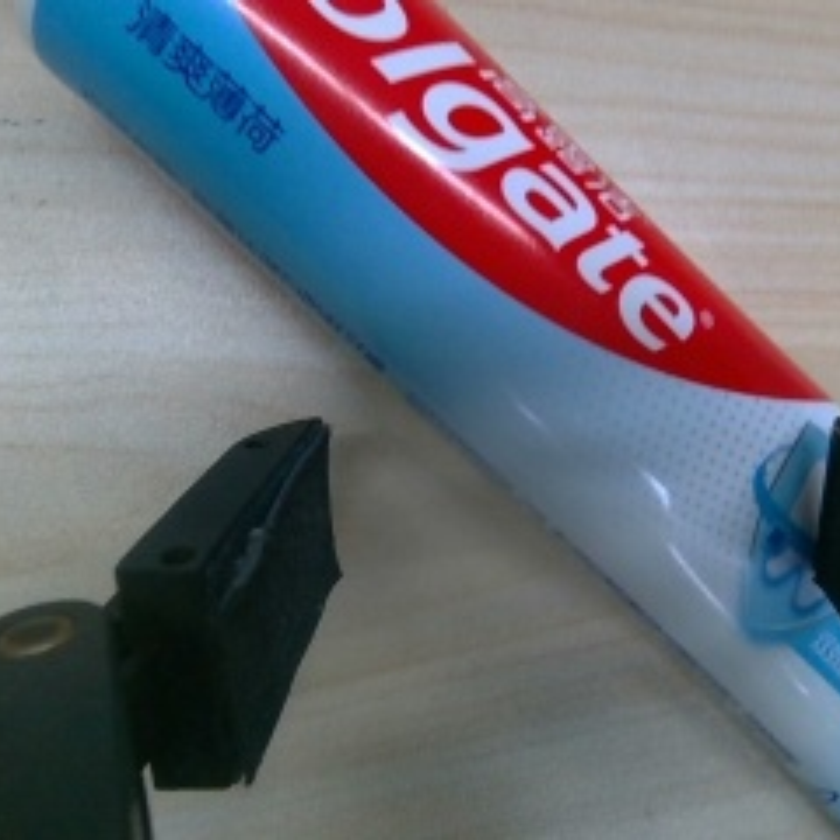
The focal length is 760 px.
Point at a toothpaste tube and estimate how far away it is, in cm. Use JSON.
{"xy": [327, 113], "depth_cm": 7.5}
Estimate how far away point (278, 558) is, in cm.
7.4
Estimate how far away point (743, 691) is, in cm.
11.0
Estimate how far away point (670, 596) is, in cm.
10.5
